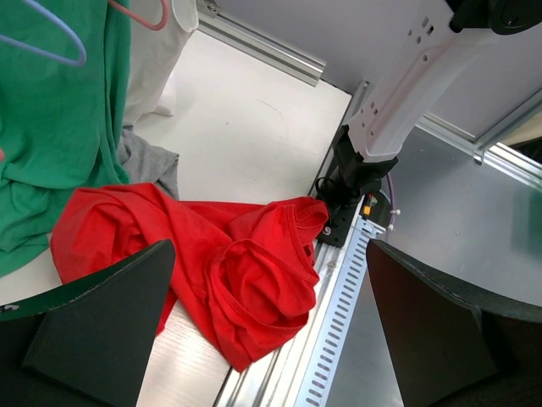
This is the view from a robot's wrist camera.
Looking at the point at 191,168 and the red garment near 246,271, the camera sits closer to the red garment near 246,271.
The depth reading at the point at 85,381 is 8.2 centimeters.
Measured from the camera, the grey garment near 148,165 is 48.2 centimeters away.
